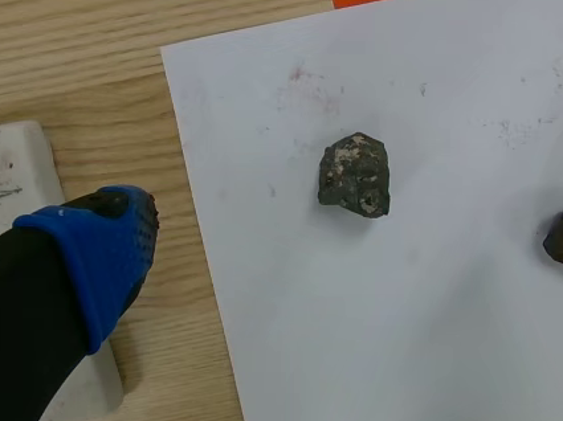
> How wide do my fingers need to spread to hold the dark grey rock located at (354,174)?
around 0.021 meters
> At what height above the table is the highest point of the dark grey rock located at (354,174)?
around 0.021 meters
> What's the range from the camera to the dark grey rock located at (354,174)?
around 0.155 meters
